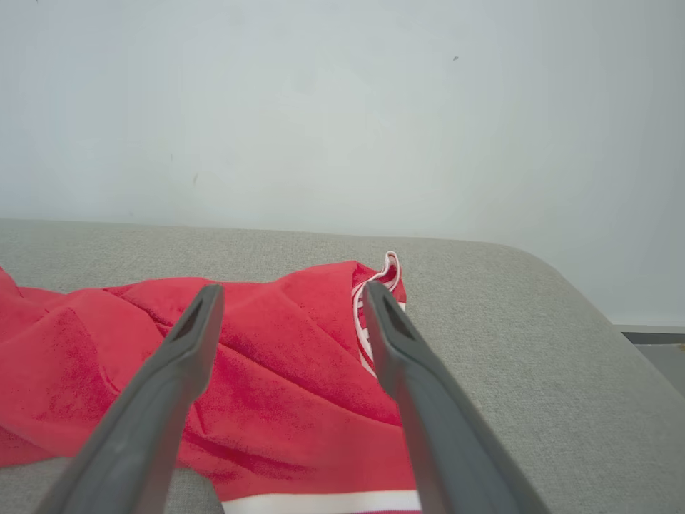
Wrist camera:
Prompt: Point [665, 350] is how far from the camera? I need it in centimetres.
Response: 95.2

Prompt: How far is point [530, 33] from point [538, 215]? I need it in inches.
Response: 11.3

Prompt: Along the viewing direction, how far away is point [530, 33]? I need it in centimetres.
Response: 52.2

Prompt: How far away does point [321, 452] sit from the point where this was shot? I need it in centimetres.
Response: 17.0

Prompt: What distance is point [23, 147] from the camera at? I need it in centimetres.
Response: 50.4

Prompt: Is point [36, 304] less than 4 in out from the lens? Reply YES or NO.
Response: NO

